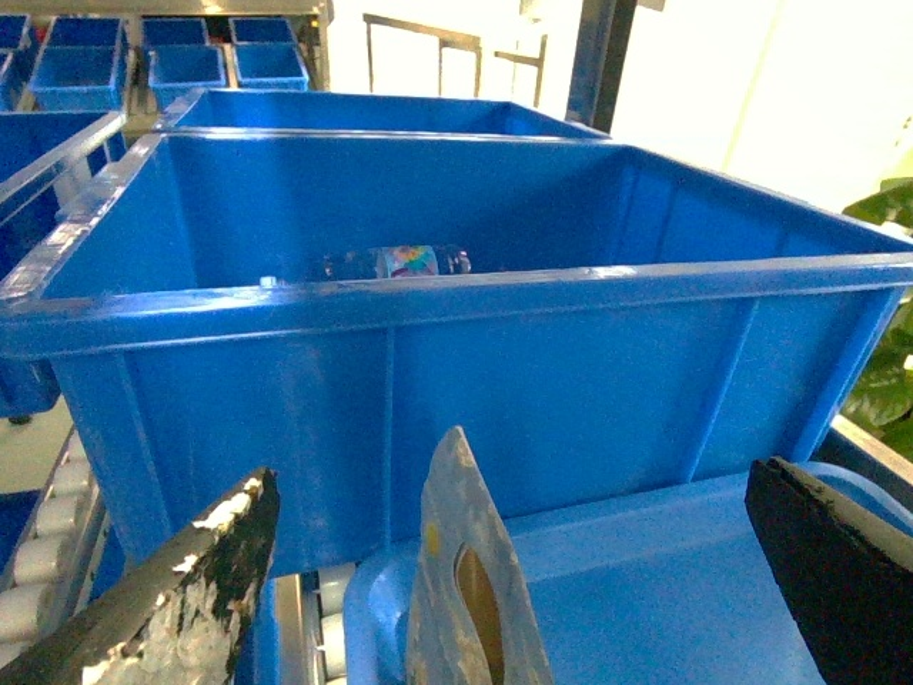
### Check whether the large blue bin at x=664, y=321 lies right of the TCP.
yes

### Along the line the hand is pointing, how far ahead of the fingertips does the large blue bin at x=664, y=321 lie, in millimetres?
183 mm

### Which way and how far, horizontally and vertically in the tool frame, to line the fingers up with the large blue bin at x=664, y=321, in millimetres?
right by 89 mm, down by 64 mm

